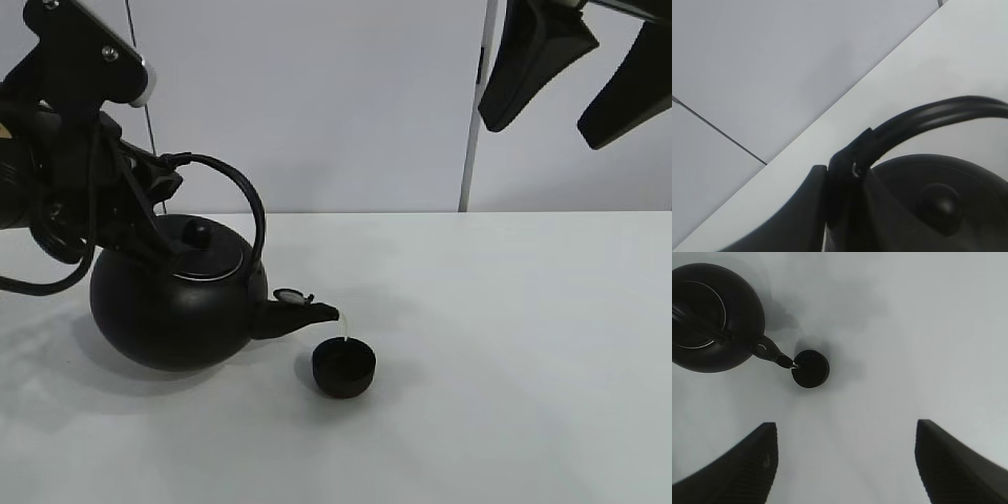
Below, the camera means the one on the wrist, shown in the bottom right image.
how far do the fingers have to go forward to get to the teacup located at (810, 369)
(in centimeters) around 22.4 centimeters
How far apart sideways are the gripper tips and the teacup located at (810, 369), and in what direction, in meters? left 0.034 meters
